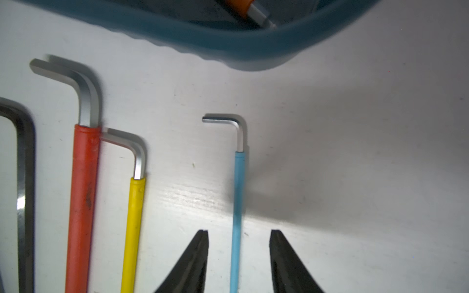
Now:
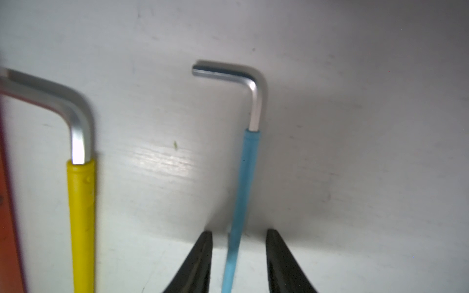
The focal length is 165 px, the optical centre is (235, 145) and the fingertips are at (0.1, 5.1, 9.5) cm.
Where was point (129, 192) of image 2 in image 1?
[164, 199]
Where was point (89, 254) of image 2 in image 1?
[135, 247]
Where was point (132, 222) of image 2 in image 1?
[164, 221]
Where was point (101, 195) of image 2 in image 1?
[146, 203]
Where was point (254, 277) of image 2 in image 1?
[256, 277]
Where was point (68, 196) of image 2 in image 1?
[128, 201]
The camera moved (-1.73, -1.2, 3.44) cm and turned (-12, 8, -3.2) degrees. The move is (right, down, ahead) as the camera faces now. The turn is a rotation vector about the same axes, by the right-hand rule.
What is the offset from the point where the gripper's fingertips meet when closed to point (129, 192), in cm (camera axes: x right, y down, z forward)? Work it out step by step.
Match in image 1: (164, 199)
Lens distortion: small
Corrected for the turn = (164, 199) rotated by (12, -8, 3.2) degrees = (137, 160)
Parallax in y = 160 - 192 = -32 px
Pixels from centre = 160 - 145 = 15 px
Depth = (focal length * move down - pixels from centre * move ahead) / parallax = (165 * (-1.2) - 15 * 3.44) / (-32) = (-198 - 51.6) / (-32) = -249.6 / (-32) = 7.8 cm
Right of the camera = (x - centre x) * depth / focal length = (129 - 235) * 7.8 / 165 = -5.0 cm
Down from the camera = (y - centre y) * depth / focal length = (192 - 145) * 7.8 / 165 = 2.2 cm
Offset = (right, down, depth) - fingertips = (-5.0, 2.2, 7.8) - (0.1, 5.1, 9.5) = (-5.1, -2.9, -1.7) cm
Would the fingertips close on that exact spot? no
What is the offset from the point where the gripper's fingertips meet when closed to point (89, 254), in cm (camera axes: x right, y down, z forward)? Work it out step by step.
Match in image 1: (135, 247)
Lens distortion: small
Corrected for the turn = (135, 247) rotated by (12, -8, 3.2) degrees = (108, 205)
Parallax in y = 205 - 254 = -49 px
Pixels from centre = 205 - 145 = 60 px
Depth = (focal length * move down - pixels from centre * move ahead) / parallax = (165 * (-1.2) - 60 * 3.44) / (-49) = (-198 - 206.4) / (-49) = -404.4 / (-49) = 8.3 cm
Right of the camera ≈ -7.4 cm
Down from the camera ≈ 5.1 cm
Offset = (right, down, depth) - fingertips = (-7.4, 5.1, 8.3) - (0.1, 5.1, 9.5) = (-7.5, 0.0, -1.2) cm
Would the fingertips close on that exact spot? no
